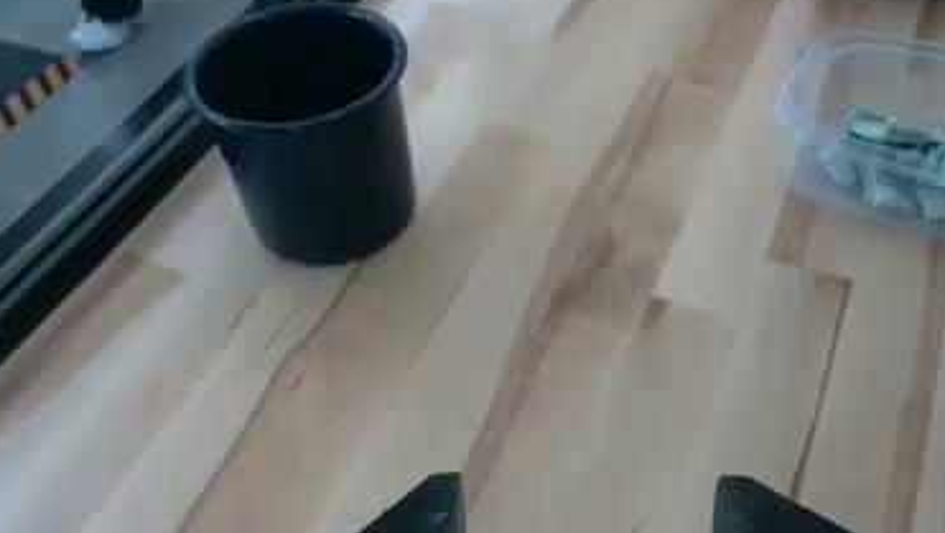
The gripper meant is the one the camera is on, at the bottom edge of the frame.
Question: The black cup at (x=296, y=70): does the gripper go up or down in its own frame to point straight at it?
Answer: up

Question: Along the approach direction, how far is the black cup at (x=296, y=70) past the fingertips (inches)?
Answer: about 13.9 inches

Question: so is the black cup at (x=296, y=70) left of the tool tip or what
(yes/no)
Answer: yes

